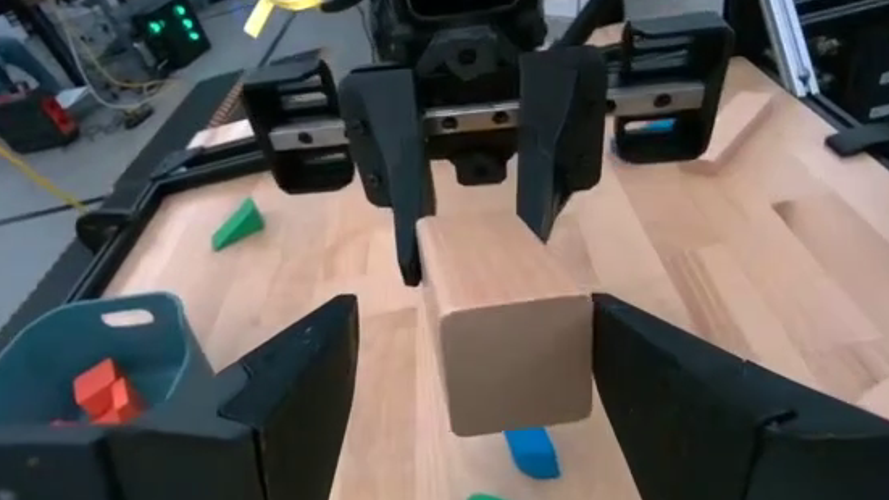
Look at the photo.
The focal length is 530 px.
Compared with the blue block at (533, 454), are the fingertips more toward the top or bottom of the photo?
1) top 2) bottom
1)
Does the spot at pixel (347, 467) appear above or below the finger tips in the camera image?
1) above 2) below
2)
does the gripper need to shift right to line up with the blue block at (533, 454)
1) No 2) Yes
2)
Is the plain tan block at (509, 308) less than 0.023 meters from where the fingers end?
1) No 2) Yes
2)
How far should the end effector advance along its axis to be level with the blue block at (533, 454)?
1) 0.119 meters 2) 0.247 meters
1)
